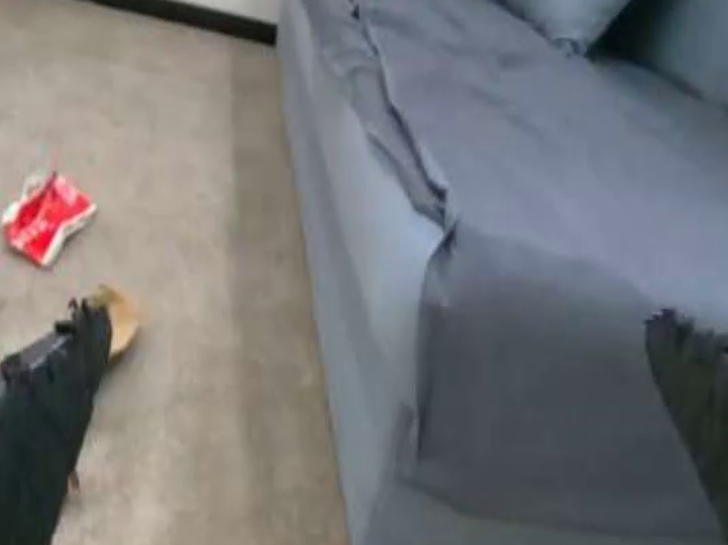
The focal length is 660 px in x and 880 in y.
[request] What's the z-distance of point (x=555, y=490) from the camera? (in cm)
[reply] Approximately 58.3 cm.
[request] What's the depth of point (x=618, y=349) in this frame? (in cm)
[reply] Approximately 54.0 cm.
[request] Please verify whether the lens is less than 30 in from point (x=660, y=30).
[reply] No.
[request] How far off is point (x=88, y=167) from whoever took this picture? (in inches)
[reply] Approximately 44.7 in.
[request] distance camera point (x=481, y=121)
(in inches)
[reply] Approximately 29.4 in.
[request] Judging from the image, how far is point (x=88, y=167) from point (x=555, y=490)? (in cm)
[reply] Approximately 89.9 cm.
